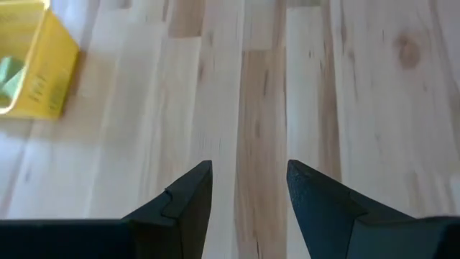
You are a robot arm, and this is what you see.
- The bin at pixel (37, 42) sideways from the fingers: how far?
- 18.6 centimeters to the left
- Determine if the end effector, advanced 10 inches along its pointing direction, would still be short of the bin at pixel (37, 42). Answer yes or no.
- no
